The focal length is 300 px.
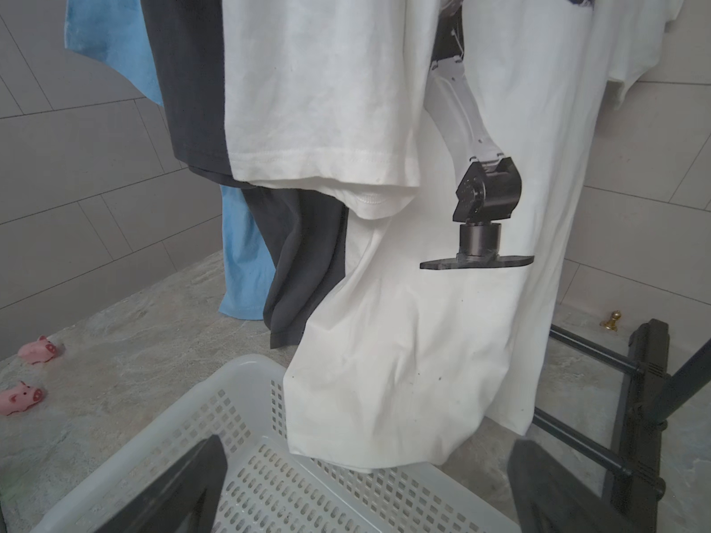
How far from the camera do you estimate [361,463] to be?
26.9 centimetres

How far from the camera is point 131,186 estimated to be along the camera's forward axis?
2.059 feet

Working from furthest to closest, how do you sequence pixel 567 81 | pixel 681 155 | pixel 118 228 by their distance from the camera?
pixel 118 228
pixel 681 155
pixel 567 81

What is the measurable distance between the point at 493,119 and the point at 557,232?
135 millimetres

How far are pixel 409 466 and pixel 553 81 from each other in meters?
0.338

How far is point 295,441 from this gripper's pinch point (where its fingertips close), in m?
0.222

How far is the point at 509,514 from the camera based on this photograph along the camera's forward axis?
30.5 cm

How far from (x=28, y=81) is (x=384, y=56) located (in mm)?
608

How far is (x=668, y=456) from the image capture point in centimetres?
33.5

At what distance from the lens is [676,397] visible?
12.03 inches

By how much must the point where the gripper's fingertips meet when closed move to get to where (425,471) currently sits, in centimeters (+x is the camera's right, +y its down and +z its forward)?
(6.0, 11.7, 16.7)

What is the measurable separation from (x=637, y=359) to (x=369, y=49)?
51.5cm

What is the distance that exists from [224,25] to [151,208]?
22.08 inches

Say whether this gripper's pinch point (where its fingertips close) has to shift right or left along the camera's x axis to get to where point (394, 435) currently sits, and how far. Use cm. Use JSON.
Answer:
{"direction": "right", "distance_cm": 3.5}

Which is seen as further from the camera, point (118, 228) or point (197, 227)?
point (197, 227)

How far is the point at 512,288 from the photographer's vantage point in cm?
28.5

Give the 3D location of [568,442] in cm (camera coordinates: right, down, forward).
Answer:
(24.7, 19.0, 32.8)

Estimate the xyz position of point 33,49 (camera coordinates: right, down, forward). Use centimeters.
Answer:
(-48.4, -30.6, 48.5)

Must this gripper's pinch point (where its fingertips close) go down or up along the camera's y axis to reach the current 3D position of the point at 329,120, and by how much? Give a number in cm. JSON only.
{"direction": "up", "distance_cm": 15.7}

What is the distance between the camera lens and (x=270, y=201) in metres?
0.442

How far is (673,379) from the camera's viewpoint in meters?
0.308

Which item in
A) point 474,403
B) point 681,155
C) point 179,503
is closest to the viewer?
point 179,503

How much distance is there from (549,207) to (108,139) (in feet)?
2.381

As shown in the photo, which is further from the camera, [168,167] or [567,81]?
[168,167]

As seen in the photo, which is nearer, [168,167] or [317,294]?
[317,294]

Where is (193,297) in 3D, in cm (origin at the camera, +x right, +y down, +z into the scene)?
(-32.5, 6.0, 61.3)

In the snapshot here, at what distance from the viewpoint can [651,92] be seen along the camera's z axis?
377 mm
